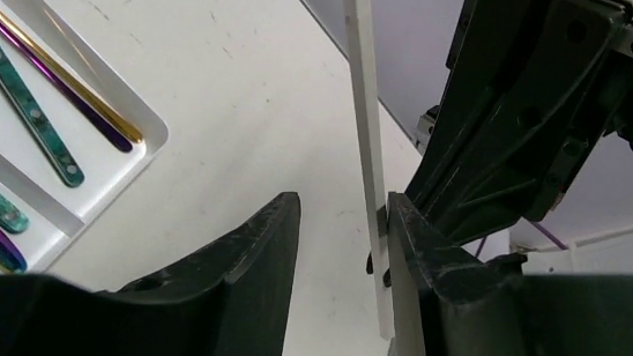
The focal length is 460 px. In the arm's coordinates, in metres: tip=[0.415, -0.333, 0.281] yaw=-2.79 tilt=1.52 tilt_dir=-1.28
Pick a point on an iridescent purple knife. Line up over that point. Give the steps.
Iridescent purple knife: at (105, 128)
Going straight down, the gripper lands at: (49, 327)
Error right in the picture ~ -0.015 m (measured in the arm's xy plane; from this camera angle, the point appears right of the landing spot)
Error up in the picture ~ 0.149 m
Picture right, in the arm's axes = (cos(yaw), sin(yaw)) = (cos(-2.79), sin(-2.79)) = (-0.939, -0.344)
Picture up, in the arm's axes = (-sin(yaw), cos(yaw)) = (0.344, -0.939)
Move = error right * picture right + error up * picture up = -0.015 * (-0.939, -0.344) + 0.149 * (0.344, -0.939) = (0.065, -0.135) m
Target = tip + move = (0.415, -0.333) + (0.065, -0.135) = (0.480, -0.468) m
Length of the move = sqrt(0.065**2 + (-0.135)**2) = 0.150 m
Lined up before moving (within 0.02 m)? 0.150 >= 0.02, so no
